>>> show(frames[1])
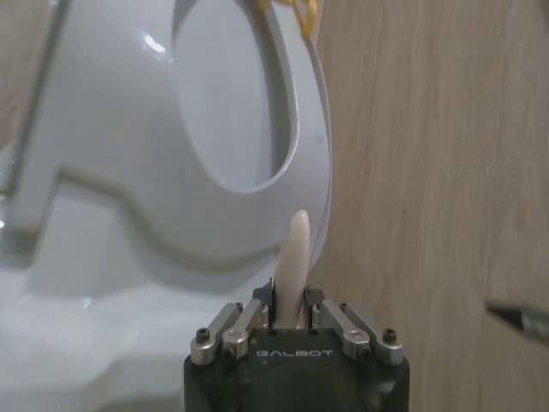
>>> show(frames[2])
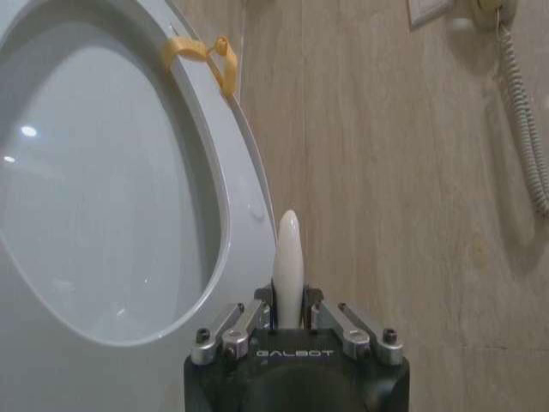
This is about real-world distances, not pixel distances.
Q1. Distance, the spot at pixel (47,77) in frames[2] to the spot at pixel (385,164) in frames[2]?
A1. The distance from the spot at pixel (47,77) in frames[2] to the spot at pixel (385,164) in frames[2] is 583 mm.

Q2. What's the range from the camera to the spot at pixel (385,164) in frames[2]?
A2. Seen from the camera, the spot at pixel (385,164) in frames[2] lies at a depth of 623 mm.

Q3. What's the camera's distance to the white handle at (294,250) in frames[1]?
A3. The camera depth at the white handle at (294,250) in frames[1] is 201 mm.

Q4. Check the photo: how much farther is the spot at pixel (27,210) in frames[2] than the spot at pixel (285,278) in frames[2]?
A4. The depth gap between the spot at pixel (285,278) in frames[2] and the farther spot at pixel (27,210) in frames[2] is 41 mm.

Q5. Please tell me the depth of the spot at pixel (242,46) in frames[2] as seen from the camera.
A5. The range from the camera to the spot at pixel (242,46) in frames[2] is 1050 mm.

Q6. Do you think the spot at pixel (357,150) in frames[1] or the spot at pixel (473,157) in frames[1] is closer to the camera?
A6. Measured from the camera, the closer of the spot at pixel (357,150) in frames[1] and the spot at pixel (473,157) in frames[1] is the spot at pixel (473,157) in frames[1].

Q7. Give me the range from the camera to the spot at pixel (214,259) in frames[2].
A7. The estimated depth of the spot at pixel (214,259) in frames[2] from the camera is 333 mm.

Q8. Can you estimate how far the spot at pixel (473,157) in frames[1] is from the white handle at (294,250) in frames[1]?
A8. The segment joining the white handle at (294,250) in frames[1] and the spot at pixel (473,157) in frames[1] has a length of 573 mm.

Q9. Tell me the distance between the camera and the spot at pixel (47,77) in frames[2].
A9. From the lens, the spot at pixel (47,77) in frames[2] is about 276 mm away.

